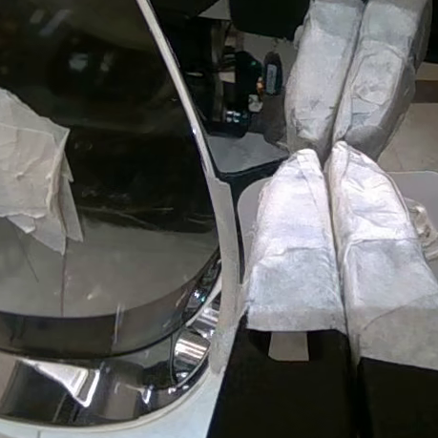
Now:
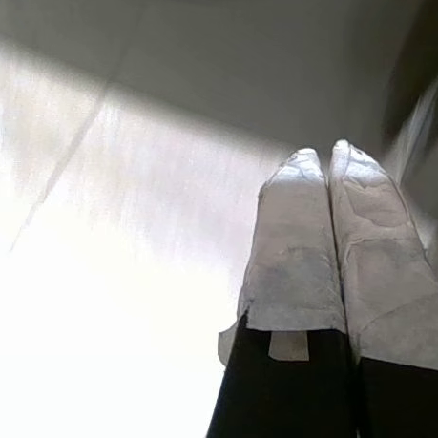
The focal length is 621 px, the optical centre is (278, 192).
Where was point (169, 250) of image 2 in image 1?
out of view
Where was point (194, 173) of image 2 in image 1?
out of view
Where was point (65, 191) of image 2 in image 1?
out of view
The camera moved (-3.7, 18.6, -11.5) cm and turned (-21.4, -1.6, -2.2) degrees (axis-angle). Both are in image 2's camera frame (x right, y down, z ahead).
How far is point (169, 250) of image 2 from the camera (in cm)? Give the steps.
Match in image 1: out of view, so can't triangulate
Estimated depth ~ 77.2 cm
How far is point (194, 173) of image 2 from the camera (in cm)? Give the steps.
Match in image 1: out of view, so can't triangulate
Estimated depth ~ 79.9 cm
